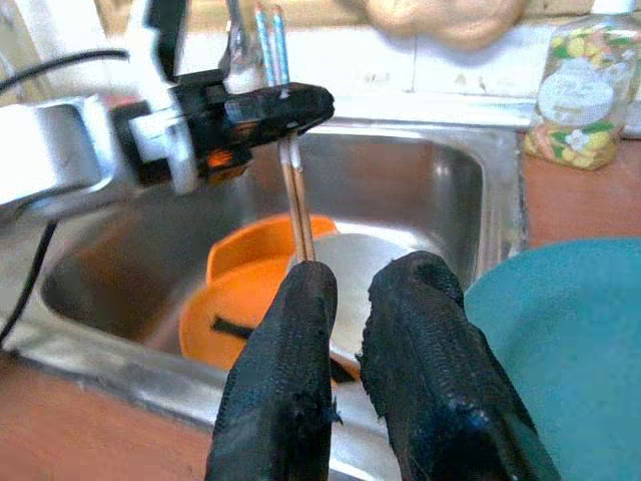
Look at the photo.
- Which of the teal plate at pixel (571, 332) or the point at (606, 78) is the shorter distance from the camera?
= teal plate at pixel (571, 332)
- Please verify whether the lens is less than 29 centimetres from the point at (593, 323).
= Yes
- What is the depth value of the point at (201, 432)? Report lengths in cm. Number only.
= 19
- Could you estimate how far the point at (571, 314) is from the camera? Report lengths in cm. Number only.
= 21
